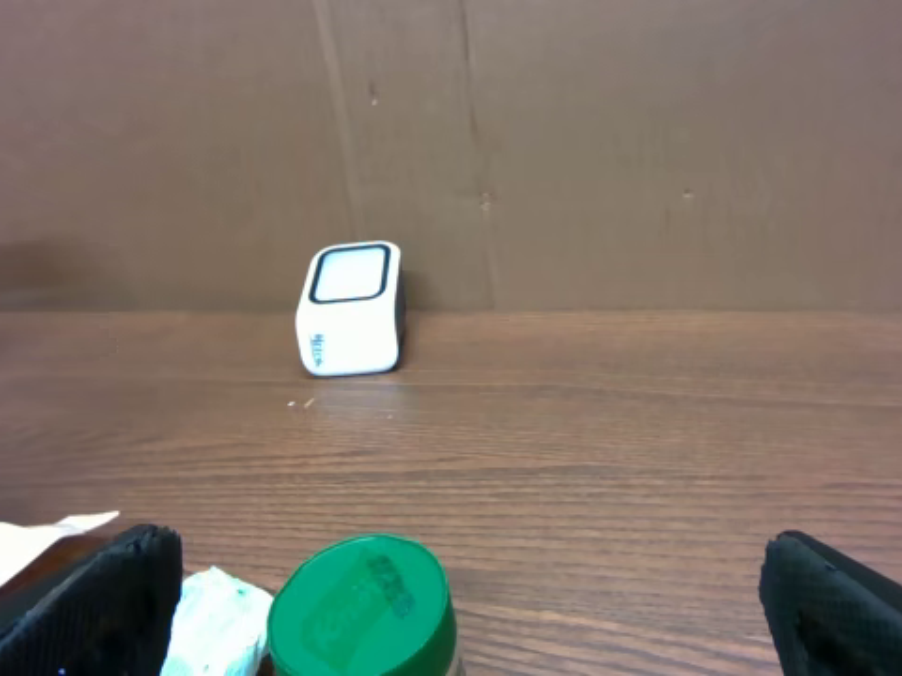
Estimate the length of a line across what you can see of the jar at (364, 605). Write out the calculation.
Physical size ~ 6.6 cm
Endpoints: (271, 605), (451, 605)
Apparent size = 451 - 271 = 180 px
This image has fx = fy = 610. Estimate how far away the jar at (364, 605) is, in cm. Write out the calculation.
Distance = focal length * physical size / apparent size = 610 * 6.6 / 180 = 22.4 cm
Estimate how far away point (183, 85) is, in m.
0.646
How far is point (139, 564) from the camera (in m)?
0.085
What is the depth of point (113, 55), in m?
0.652
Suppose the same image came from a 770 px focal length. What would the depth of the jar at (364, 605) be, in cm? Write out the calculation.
Distance = focal length * physical size / apparent size = 770 * 6.6 / 180 = 28.2 cm
